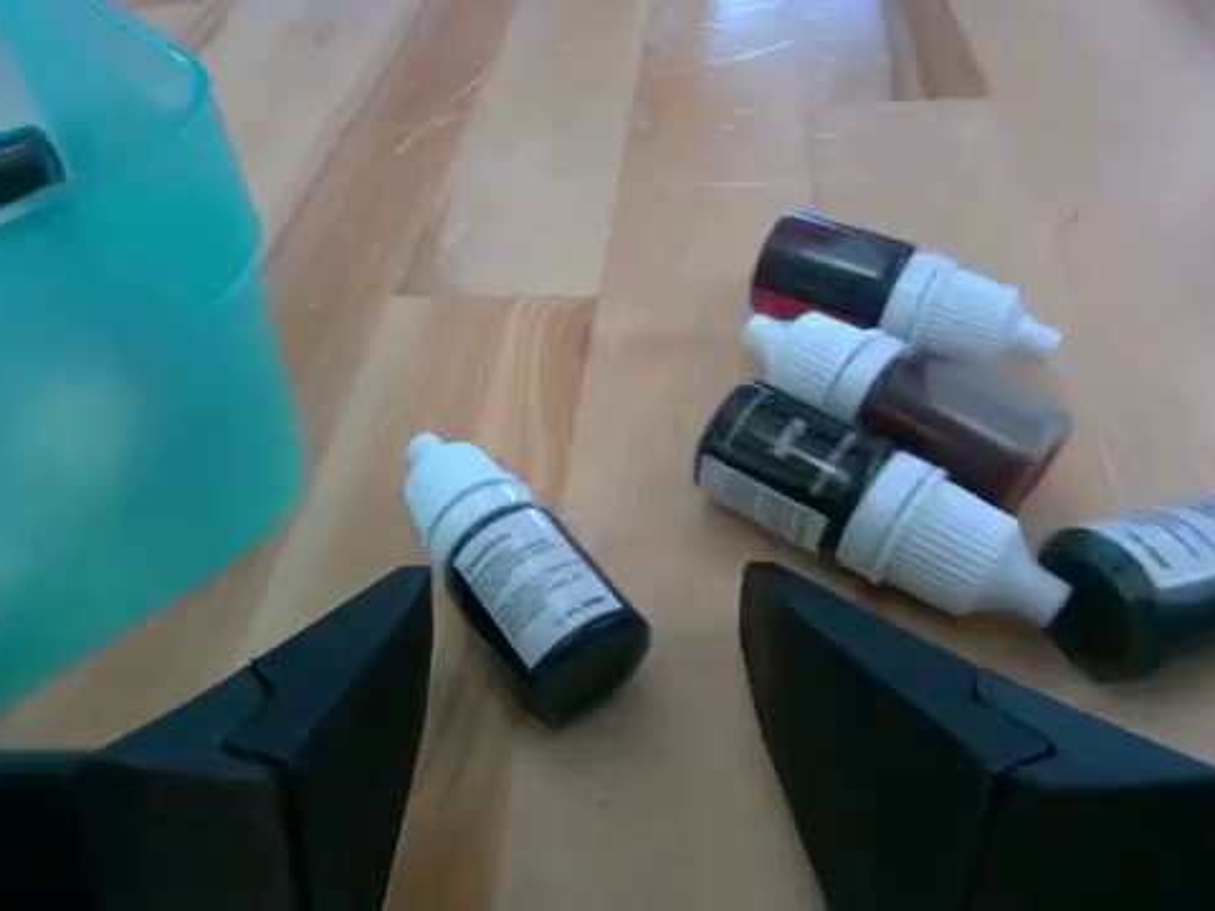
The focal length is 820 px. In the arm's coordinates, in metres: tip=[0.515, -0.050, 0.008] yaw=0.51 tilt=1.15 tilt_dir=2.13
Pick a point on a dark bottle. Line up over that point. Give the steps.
Dark bottle: pixel (542, 603)
Where the gripper would land: (592, 606)
Error right in the image ≈ -0.006 m
Error up in the image ≈ -0.006 m
Image right, in the arm's axes = (cos(yaw), sin(yaw)) = (cos(0.51), sin(0.51)) = (0.873, 0.488)
Image up, in the arm's axes = (-sin(yaw), cos(yaw)) = (-0.488, 0.873)
Move = error right * image right + error up * image up = -0.006 * (0.873, 0.488) + (-0.006) * (-0.488, 0.873) = (-0.002, -0.008) m
New position = tip + move = (0.515, -0.050) + (-0.002, -0.008) = (0.513, -0.058) m
Distance to move = sqrt((-0.002)^2 + (-0.008)^2) = 0.008 m
Lined up already (within 0.02 m)? 0.008 < 0.02, so yes
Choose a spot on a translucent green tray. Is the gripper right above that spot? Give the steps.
Translucent green tray: pixel (1, 439)
Where the gripper would land: (592, 606)
Error right in the image ≈ -0.067 m
Error up in the image ≈ 0.004 m
Image right, in the arm's axes = (cos(yaw), sin(yaw)) = (cos(0.51), sin(0.51)) = (0.873, 0.488)
Image up, in the arm's axes = (-sin(yaw), cos(yaw)) = (-0.488, 0.873)
Move = error right * image right + error up * image up = -0.067 * (0.873, 0.488) + 0.004 * (-0.488, 0.873) = (-0.060, -0.029) m
New position = tip + move = (0.515, -0.050) + (-0.060, -0.029) = (0.455, -0.079) m
Distance to move = sqrt((-0.060)^2 + (-0.029)^2) = 0.067 m
Lined up (within 0.02 m)? 0.067 >= 0.02, so no
